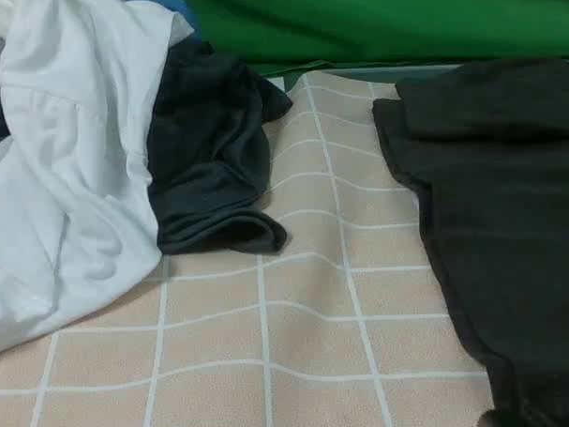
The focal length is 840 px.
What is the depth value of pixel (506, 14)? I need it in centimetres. 62.4
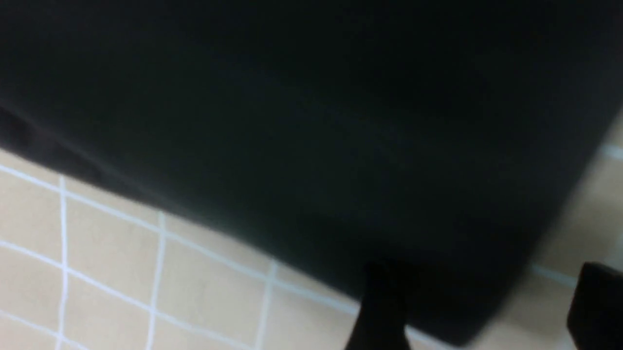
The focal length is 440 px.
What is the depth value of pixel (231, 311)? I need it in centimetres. 16.9
